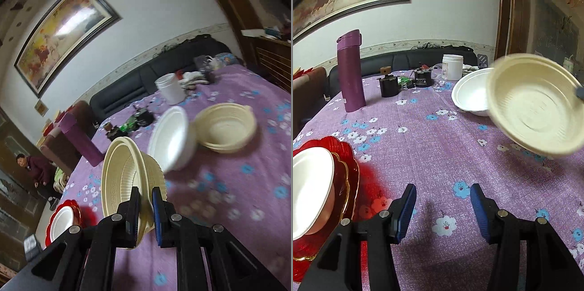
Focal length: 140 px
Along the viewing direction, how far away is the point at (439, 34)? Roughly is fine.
1.30 m.

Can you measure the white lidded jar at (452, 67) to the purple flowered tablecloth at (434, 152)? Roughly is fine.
0.42 m.

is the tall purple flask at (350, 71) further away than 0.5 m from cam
No.

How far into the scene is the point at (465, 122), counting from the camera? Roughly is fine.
0.27 m.

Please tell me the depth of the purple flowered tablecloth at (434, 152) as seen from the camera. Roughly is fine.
0.21 m.

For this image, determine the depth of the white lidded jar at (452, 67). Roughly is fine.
0.47 m.

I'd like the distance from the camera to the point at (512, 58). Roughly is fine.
0.14 m.

